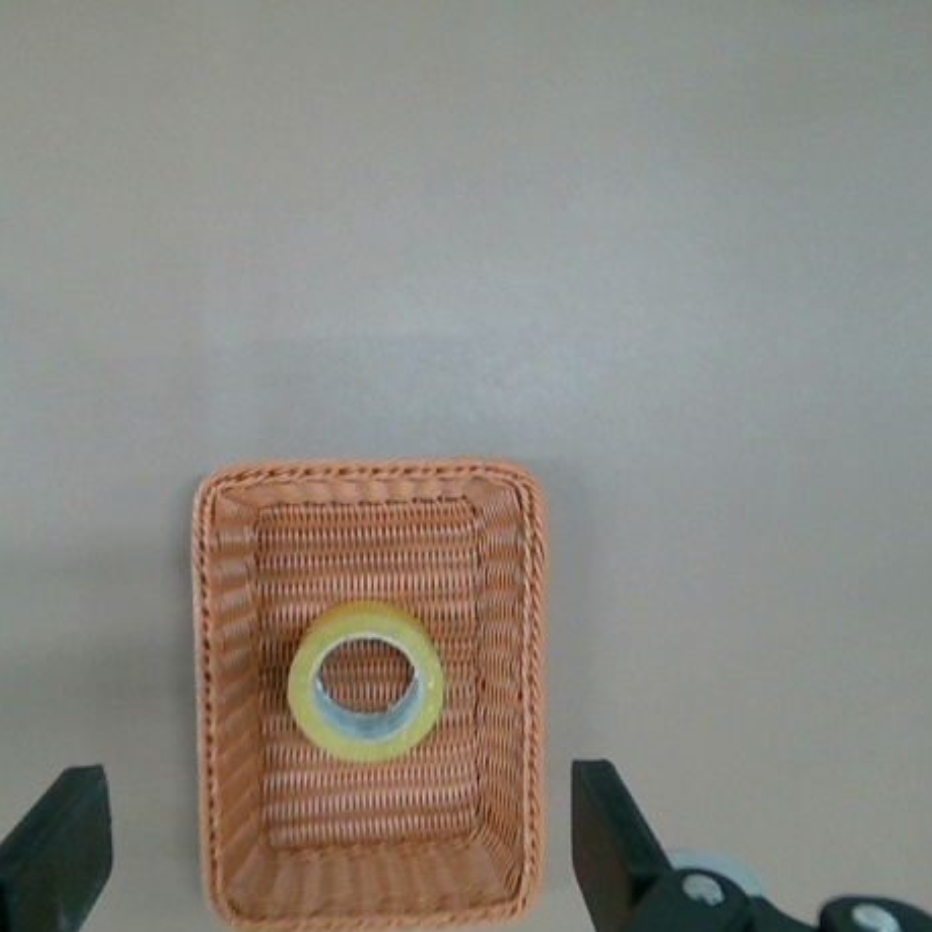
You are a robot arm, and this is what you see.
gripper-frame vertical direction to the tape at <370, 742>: down
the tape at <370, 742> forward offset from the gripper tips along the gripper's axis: 39 cm
